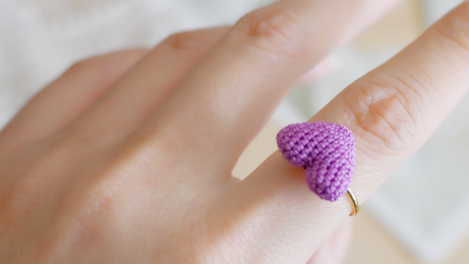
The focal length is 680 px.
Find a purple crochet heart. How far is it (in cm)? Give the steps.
Location: (321, 155)
Endpoints: (291, 124), (349, 186)
Size in the image = sqrt((349 - 291)^2 + (186 - 124)^2) = 85 px
Physical size: about 1.7 cm
Distance from the camera = focal length * physical size / size in the image = 680 * 1.7 / 85 = 13.6 cm
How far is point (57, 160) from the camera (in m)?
0.16
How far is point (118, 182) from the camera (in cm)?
15.0
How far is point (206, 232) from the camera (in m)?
0.14
